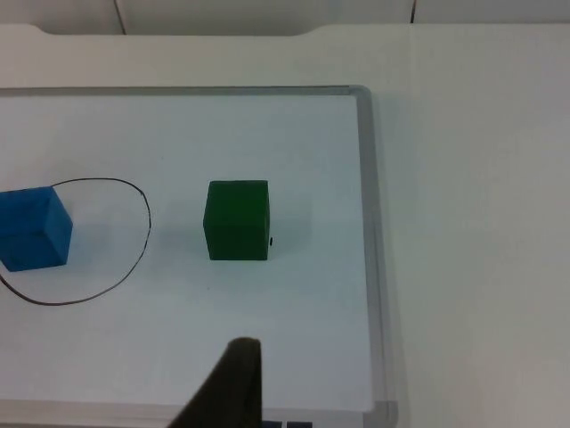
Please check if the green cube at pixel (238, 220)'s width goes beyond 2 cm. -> yes
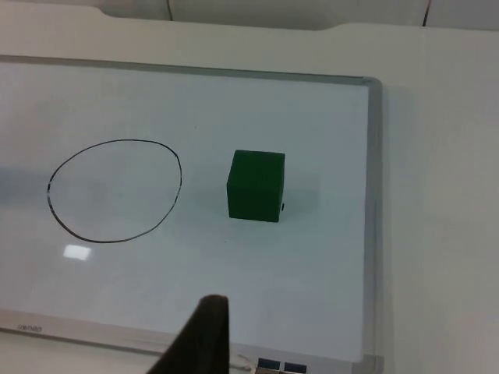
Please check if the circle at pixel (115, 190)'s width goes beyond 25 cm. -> no
